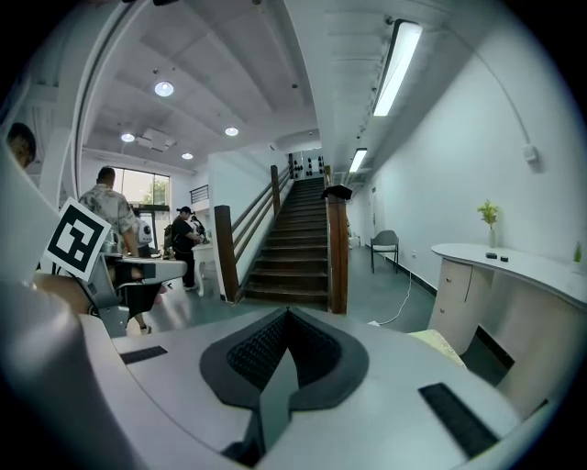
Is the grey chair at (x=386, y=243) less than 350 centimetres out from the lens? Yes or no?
Yes.
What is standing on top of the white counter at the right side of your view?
It is a vase holding a green plant.
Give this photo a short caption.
Wide-angle view of a bright indoor space
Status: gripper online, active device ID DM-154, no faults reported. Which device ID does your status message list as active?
The active device ID is DM-154.
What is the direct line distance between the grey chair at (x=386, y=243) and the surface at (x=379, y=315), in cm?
137
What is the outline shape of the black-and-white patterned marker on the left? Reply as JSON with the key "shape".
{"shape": "square"}
